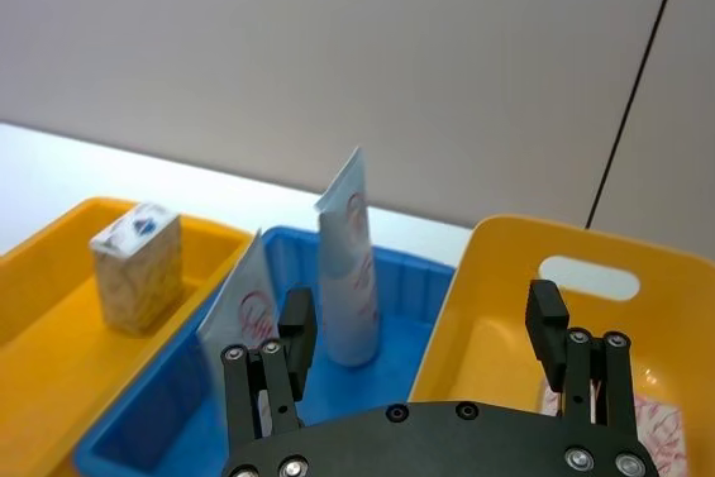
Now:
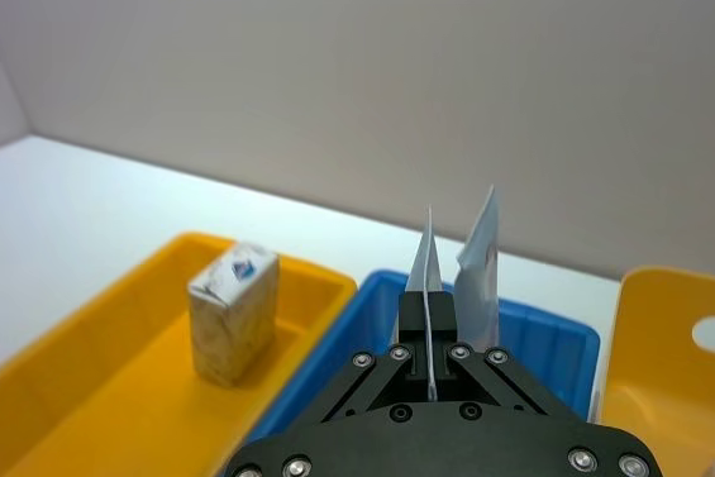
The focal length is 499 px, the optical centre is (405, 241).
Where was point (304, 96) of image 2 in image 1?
[209, 68]
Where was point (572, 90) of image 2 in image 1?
[449, 64]
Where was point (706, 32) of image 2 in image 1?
[554, 15]
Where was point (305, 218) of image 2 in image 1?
[218, 184]
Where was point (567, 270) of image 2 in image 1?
[456, 226]
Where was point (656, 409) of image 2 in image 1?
[514, 337]
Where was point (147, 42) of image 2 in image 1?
[46, 10]
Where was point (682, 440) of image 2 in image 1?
[534, 361]
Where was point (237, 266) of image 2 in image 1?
[138, 223]
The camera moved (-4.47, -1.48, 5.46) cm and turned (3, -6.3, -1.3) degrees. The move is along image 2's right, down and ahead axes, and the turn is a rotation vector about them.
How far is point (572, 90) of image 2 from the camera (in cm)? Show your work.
In image 1: (449, 64)
Lens distortion: small
Without the rotation = (449, 64) rotated by (-3, 6.3, 1.3) degrees = (508, 92)
Shift in x = 508 − 572 = -64 px
Pixels from centre = 508 − 405 = 103 px
Depth = (focal length × move right − pixels from centre × move ahead) ÷ shift = (499 × (-4.47) − 103 × 5.46) ÷ (-64) = (-2230.53 − 562.38) ÷ (-64) = -2792.91 ÷ (-64) = 43.6 cm
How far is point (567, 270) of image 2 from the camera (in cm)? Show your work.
In image 1: (456, 226)
Lens distortion: small
Without the rotation = (456, 226) rotated by (-3, 6.3, 1.3) degrees = (512, 254)
Shift in x = 512 − 567 = -55 px
Pixels from centre = 512 − 405 = 107 px
Depth = (focal length × move right − pixels from centre × move ahead) ÷ shift = (499 × (-4.47) − 107 × 5.46) ÷ (-55) = (-2230.53 − 584.22) ÷ (-55) = -2814.75 ÷ (-55) = 51.2 cm
